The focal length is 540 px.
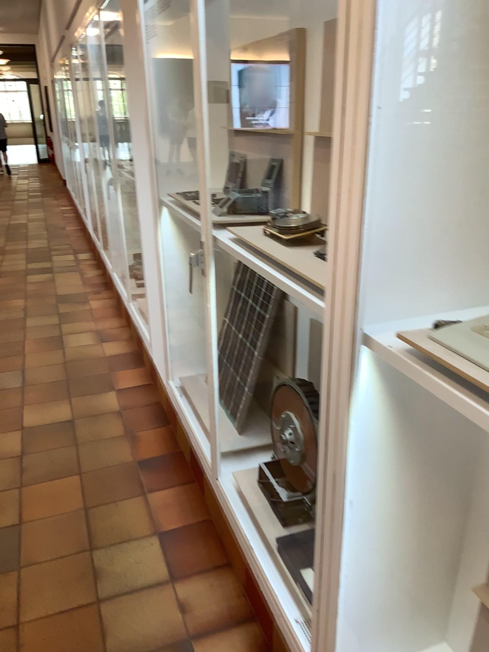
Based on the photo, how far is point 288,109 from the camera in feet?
6.14

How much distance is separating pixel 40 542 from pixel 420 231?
1.84 metres

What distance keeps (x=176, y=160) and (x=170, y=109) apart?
9.1 inches

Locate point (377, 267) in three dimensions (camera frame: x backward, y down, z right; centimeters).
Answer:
(-99, -9, 24)

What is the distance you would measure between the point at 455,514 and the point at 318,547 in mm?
361

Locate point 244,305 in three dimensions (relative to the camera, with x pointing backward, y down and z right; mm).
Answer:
(-2418, -59, 5)

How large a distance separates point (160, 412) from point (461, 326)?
2236 mm

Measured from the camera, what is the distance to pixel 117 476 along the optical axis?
245 cm

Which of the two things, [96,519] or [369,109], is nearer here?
[369,109]

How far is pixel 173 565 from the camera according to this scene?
1.96 m

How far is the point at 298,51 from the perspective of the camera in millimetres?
1776

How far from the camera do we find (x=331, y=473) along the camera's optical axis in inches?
43.4

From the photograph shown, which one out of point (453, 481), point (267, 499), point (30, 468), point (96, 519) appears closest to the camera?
point (453, 481)

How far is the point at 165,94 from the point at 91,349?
185 centimetres

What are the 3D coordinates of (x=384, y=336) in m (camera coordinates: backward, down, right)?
(-1.00, 0.03, 0.26)

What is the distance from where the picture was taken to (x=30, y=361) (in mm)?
3557

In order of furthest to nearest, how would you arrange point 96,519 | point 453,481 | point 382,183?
point 96,519 → point 453,481 → point 382,183

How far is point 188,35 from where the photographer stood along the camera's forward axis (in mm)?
2359

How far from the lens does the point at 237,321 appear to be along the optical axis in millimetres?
2510

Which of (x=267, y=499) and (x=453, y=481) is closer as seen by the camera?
(x=453, y=481)

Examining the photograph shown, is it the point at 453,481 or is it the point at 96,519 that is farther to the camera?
the point at 96,519

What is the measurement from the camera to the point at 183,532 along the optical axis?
2.12 metres

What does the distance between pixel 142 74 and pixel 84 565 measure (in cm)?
213
